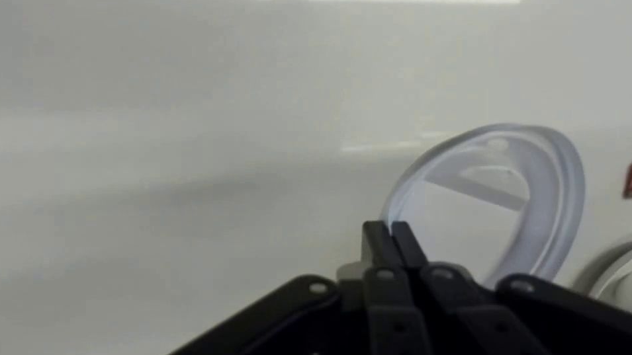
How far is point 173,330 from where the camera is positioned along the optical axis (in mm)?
316

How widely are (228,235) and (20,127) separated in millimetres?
125

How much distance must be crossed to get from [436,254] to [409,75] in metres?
0.131

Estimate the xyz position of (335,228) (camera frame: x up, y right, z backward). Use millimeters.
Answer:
(-34, 12, -321)

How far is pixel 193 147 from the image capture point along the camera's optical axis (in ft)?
0.856

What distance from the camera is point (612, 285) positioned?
45.8cm

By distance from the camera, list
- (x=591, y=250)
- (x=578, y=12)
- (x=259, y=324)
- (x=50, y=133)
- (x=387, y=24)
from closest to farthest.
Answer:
(x=259, y=324) < (x=50, y=133) < (x=387, y=24) < (x=578, y=12) < (x=591, y=250)

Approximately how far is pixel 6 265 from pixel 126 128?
0.102m

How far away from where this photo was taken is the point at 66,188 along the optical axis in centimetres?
24.7

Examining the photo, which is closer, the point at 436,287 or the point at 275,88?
the point at 436,287

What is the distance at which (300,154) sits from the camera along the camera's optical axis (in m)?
0.285

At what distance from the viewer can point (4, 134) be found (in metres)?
0.225

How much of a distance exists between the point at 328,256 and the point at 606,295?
0.299m

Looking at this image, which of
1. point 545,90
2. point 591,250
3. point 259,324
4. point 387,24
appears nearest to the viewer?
point 259,324

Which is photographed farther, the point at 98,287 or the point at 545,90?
the point at 545,90

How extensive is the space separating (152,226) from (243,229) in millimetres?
54

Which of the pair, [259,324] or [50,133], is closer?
[259,324]

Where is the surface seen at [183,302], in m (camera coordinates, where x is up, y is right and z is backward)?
(-0.081, -0.085, -0.308)

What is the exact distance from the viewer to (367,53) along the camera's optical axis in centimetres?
26.9

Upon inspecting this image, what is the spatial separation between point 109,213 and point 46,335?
93 millimetres

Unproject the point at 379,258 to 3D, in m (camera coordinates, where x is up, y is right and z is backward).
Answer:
(-0.023, 0.018, -0.140)

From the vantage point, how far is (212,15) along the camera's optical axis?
233mm

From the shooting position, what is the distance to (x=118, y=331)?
0.985 ft
